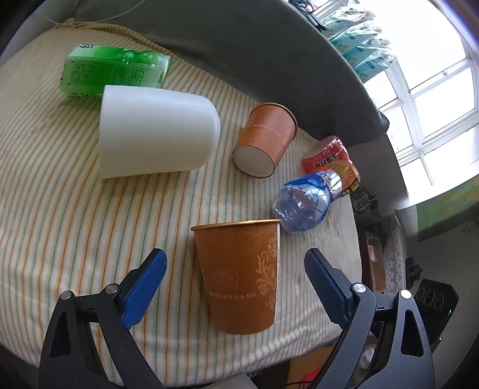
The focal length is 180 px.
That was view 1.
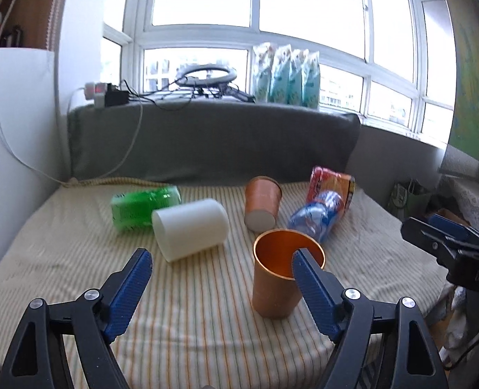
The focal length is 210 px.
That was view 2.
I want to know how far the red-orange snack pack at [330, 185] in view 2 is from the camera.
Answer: 40.7 cm
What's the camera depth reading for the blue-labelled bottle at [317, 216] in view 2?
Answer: 30.6 cm
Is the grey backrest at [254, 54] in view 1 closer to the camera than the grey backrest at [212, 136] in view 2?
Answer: yep
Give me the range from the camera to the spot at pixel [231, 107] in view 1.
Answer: 26.9 cm
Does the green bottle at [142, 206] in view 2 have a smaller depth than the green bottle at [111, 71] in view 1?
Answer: nope
